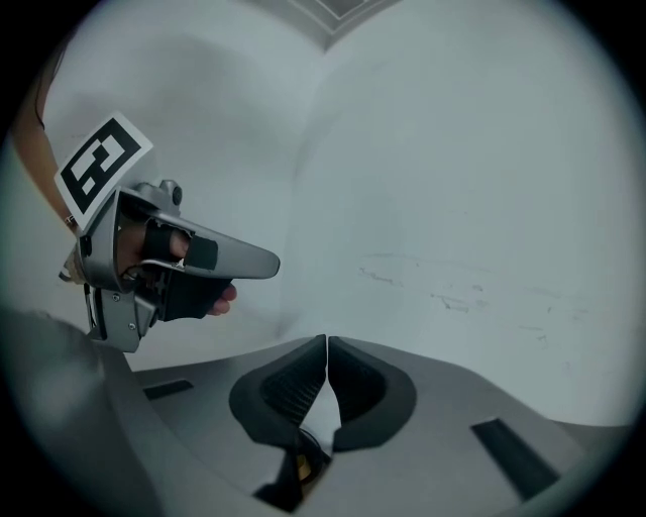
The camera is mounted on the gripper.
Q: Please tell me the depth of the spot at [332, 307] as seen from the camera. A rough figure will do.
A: The camera is 33 centimetres from the spot at [332, 307].
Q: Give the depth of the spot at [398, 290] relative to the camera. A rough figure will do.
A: That's 23 centimetres.
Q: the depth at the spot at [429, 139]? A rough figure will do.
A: About 18 centimetres from the camera.
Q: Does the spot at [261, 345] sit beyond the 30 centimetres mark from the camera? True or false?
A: True
